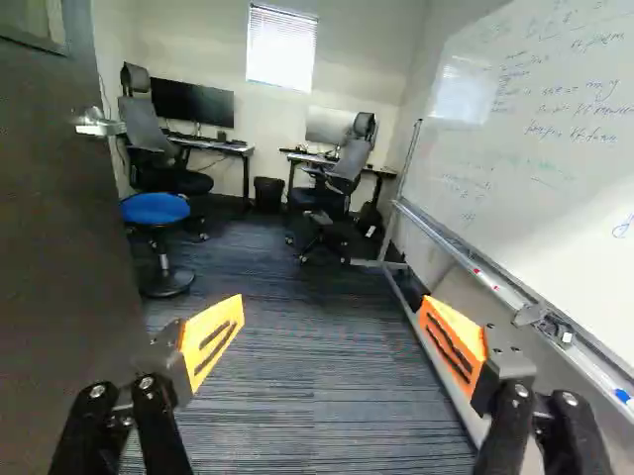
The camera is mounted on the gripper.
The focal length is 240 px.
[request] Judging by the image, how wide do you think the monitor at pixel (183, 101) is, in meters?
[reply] That'd be about 0.344 m.
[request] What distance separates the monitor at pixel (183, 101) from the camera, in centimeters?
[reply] Approximately 245.8 cm.
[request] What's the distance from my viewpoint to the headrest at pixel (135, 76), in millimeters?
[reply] About 1657 mm.
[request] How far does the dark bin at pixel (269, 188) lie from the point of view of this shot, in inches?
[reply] About 114.2 in.
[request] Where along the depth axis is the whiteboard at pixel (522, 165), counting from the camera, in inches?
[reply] Looks like 33.1 in.
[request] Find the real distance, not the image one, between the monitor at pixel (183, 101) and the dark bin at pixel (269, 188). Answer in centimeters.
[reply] roughly 123.0 cm
